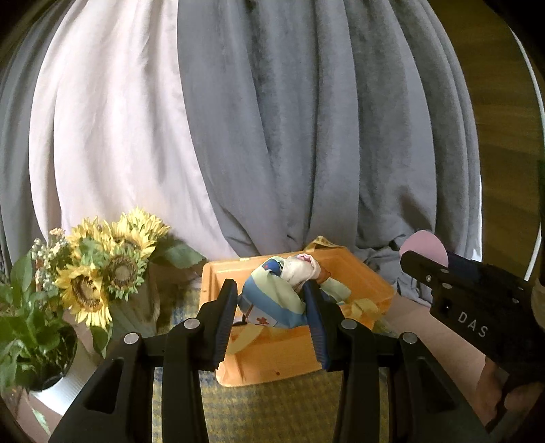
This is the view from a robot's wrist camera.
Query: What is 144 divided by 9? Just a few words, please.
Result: It is 16.
Query: How far is the orange tray at (273, 364) from where the picture was taken?
Result: About 275 mm.
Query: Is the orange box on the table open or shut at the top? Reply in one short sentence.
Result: The orange box is open at the top.
Query: I need to know if the spot at (279, 293) is closer than 60 mm to the camera. Reply YES or NO.
Result: NO.
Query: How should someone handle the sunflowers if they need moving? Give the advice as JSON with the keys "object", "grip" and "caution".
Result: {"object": "sunflowers", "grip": "hold gently by the stems or lift the container they stand in", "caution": "avoid squeezing the petals and keep them upright"}
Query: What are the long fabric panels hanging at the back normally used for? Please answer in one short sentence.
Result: They are curtains, normally used to block light and give privacy.
